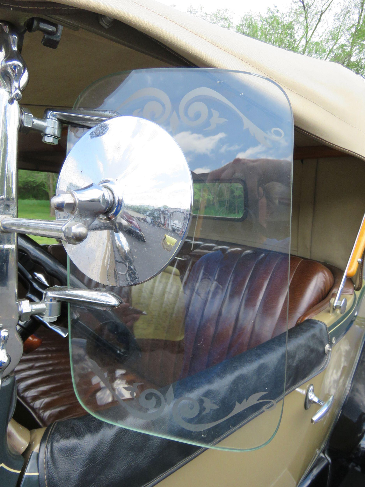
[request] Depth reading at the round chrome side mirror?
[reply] 31 cm
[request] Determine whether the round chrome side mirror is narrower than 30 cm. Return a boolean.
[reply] true
